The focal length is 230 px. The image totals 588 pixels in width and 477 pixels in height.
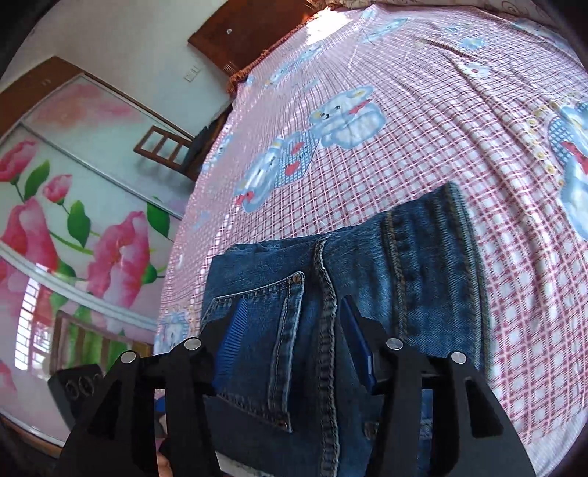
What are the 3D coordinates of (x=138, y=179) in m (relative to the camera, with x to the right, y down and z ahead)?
(-1.114, -0.472, 1.295)

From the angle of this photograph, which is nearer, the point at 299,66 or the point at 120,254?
the point at 299,66

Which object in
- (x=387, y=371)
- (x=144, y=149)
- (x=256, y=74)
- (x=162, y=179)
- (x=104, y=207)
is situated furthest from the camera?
(x=162, y=179)

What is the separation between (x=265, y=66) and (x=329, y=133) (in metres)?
0.997

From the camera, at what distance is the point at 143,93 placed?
4.464ft

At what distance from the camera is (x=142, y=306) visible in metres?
1.075

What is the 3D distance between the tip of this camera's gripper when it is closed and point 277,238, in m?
0.142

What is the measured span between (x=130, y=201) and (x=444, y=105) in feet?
5.421

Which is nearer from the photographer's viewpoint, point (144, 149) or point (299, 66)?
point (299, 66)

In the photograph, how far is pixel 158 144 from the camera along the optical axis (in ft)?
4.200

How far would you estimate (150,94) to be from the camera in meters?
1.395

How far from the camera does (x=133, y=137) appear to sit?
4.369 feet

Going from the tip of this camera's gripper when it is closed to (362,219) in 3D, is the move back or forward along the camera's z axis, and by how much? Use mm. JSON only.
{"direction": "forward", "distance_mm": 61}

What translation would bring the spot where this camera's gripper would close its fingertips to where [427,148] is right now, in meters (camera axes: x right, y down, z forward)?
(0.121, -0.126, 0.040)

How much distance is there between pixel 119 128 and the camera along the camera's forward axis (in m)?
1.234

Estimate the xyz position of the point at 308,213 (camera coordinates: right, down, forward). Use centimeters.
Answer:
(1.5, -3.4, 24.3)

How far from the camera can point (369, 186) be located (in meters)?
0.200

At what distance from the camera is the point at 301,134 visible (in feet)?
1.114

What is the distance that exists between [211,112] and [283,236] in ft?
6.504

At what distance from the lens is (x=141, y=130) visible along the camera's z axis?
4.628 ft

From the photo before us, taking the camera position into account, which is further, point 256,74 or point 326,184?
point 256,74

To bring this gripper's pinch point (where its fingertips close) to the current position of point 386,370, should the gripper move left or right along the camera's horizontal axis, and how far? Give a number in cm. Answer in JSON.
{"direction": "right", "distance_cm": 3.0}

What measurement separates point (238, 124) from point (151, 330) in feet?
3.826

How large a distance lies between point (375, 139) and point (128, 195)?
159.0 cm

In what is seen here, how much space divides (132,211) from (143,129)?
2.684ft

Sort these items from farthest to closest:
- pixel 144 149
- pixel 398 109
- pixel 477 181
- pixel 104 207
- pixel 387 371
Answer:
pixel 144 149, pixel 104 207, pixel 398 109, pixel 477 181, pixel 387 371

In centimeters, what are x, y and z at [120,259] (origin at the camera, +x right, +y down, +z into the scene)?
(-104.3, 8.4, 106.8)
